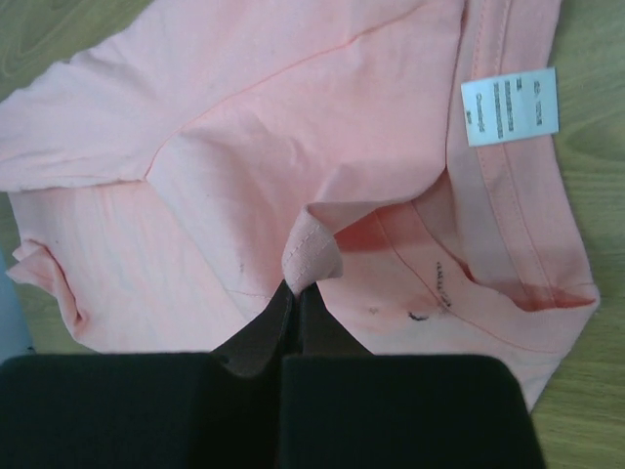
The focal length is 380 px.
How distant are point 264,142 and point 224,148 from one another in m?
0.028

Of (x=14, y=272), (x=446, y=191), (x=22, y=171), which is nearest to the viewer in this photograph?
(x=446, y=191)

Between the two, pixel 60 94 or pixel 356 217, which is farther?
pixel 60 94

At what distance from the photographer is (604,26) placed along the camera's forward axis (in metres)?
0.134

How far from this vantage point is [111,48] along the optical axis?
30.0 centimetres

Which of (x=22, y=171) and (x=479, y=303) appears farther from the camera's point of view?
(x=22, y=171)

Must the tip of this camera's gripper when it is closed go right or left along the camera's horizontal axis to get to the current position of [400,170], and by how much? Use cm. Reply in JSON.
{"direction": "right", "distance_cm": 4.8}

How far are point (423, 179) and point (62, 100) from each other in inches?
13.95

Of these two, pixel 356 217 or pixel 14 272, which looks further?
pixel 14 272

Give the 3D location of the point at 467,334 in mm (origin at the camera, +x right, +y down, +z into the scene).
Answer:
(76, 49, 190)

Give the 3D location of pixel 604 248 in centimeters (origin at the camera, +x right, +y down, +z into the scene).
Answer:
(11.4, 0.5, 14.9)

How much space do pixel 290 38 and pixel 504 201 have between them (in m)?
0.139

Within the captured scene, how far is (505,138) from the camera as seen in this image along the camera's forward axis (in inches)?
6.18

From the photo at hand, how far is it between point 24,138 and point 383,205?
43.0 cm

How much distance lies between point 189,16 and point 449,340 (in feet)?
0.826

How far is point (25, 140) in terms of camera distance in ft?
1.362

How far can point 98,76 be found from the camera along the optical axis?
1.021 ft

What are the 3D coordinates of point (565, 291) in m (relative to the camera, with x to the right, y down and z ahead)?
(0.106, 0.023, 0.160)

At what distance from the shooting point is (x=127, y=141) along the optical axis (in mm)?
320

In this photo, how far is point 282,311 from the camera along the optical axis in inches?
4.24

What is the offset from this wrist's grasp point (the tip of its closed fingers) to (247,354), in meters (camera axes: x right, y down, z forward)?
(-0.008, 0.004, -0.071)

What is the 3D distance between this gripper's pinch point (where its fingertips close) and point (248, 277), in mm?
83

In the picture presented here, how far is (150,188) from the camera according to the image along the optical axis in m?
0.320

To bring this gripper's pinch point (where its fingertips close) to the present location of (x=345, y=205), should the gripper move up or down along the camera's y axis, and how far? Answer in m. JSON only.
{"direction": "up", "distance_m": 0.033}

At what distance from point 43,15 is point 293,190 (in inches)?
13.02

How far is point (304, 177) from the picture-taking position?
0.731 ft

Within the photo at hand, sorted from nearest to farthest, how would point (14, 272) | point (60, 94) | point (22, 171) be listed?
1. point (60, 94)
2. point (22, 171)
3. point (14, 272)
